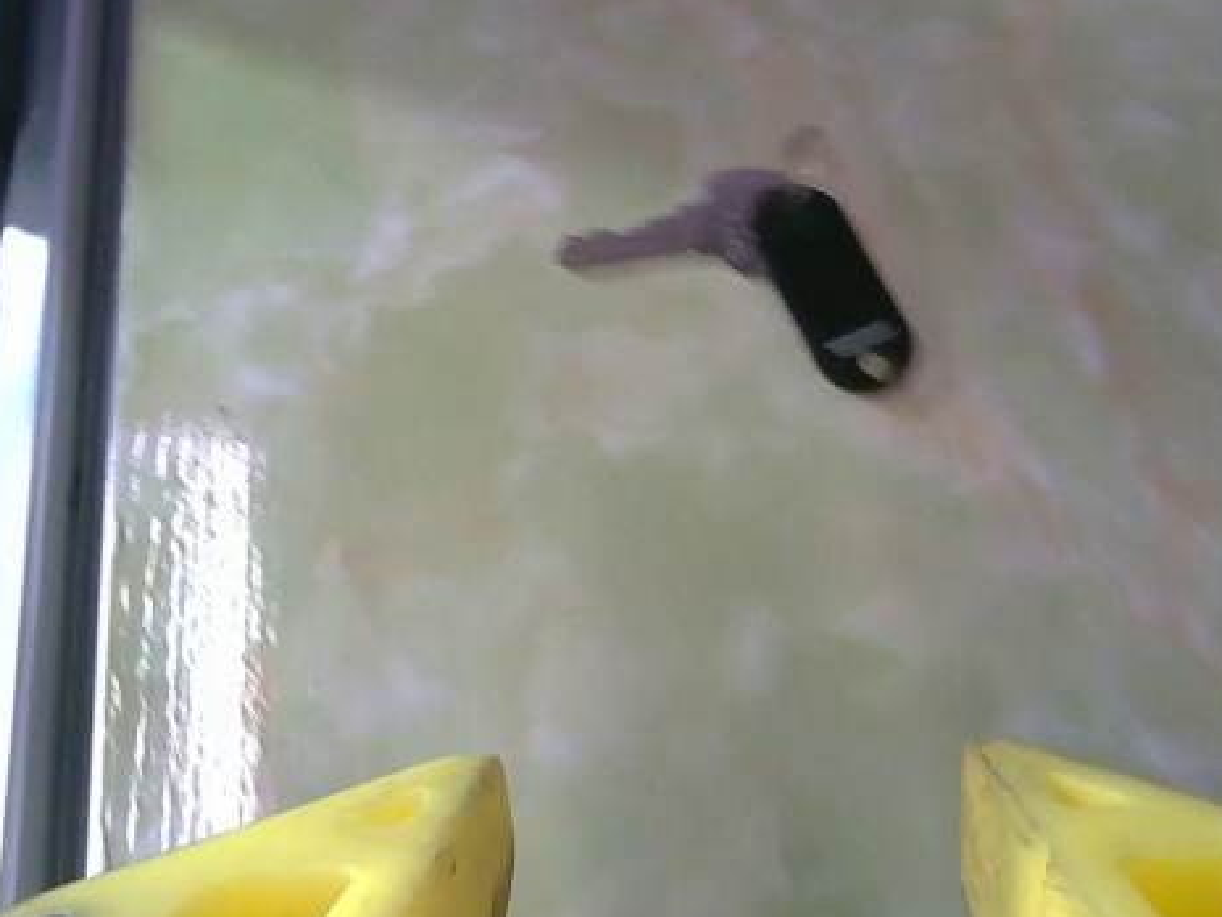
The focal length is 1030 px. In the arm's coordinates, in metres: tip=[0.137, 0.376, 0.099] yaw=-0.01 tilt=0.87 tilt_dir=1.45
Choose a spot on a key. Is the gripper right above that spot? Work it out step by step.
Key: pixel (712, 225)
Spot straight below the gripper: (670, 832)
Offset right in the image ≈ 0.008 m
Offset up in the image ≈ 0.117 m
Image right, in the arm's axes = (cos(yaw), sin(yaw)) = (cos(-0.01), sin(-0.01)) = (1.000, -0.010)
Image up, in the arm's axes = (-sin(yaw), cos(yaw)) = (0.010, 1.000)
Move = offset right × image right + offset up × image up = 0.008 × (1.000, -0.010) + 0.117 × (0.010, 1.000) = (0.009, 0.117) m
New position = tip + move = (0.137, 0.376) + (0.009, 0.117) = (0.146, 0.493) m
Distance to move = √(0.009² + 0.117²) = 0.117 m
Lined up (within 0.02 m)? 0.117 ≥ 0.02, so no
